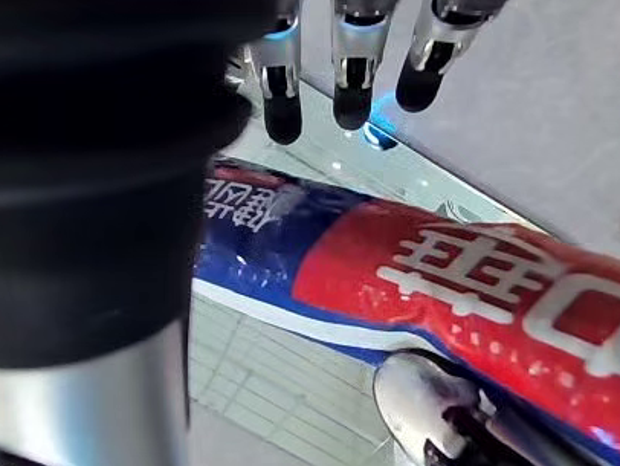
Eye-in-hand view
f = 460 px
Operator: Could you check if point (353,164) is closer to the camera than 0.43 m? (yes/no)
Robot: No
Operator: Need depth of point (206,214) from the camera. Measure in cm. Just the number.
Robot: 10.3
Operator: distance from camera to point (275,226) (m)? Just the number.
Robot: 0.100
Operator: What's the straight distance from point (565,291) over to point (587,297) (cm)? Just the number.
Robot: 0.3
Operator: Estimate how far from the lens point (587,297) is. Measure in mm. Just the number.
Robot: 64
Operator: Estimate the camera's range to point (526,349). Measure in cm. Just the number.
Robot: 6.8
